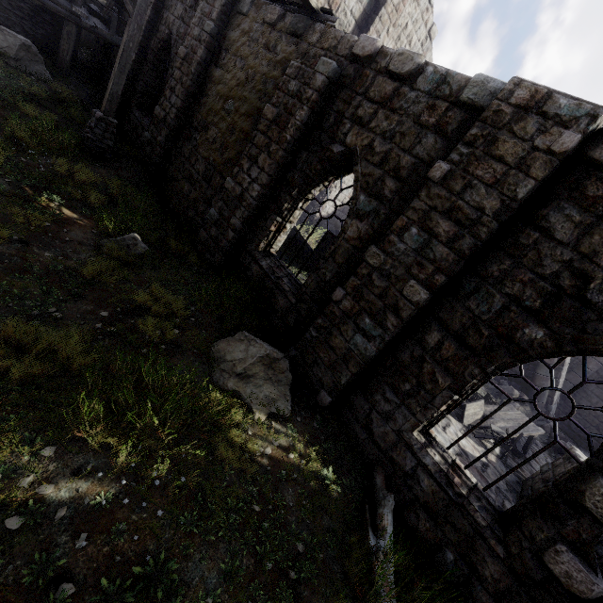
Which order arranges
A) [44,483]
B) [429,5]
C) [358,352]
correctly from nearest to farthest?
[44,483]
[358,352]
[429,5]

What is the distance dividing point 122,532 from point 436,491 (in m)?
4.47

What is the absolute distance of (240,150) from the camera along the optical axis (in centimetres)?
829

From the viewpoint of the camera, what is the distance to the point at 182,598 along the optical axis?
8.97 feet

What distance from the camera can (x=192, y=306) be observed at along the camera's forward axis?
6367 millimetres

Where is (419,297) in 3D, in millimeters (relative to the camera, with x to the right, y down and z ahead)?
(1892, -68, 4824)

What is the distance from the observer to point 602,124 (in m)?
3.95

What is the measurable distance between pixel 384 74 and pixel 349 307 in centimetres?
458

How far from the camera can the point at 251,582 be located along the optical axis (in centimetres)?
316

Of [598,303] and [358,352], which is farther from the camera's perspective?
[358,352]

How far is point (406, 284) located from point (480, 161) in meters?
2.08

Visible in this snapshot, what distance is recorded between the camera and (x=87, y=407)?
11.0 feet

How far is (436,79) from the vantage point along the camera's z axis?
207 inches

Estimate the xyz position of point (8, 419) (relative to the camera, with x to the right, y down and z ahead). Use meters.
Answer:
(-3.12, 1.26, 3.20)

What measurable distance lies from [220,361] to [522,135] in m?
5.75

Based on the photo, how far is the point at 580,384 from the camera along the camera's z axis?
419cm

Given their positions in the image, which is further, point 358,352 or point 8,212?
point 8,212

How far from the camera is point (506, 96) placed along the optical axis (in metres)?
4.33

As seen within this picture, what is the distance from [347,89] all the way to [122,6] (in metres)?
15.1

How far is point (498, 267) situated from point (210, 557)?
17.2 ft

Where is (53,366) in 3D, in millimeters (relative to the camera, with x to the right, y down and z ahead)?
(-3054, 806, 3709)

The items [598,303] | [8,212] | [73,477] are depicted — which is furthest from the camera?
[8,212]

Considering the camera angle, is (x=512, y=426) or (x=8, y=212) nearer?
(x=8, y=212)
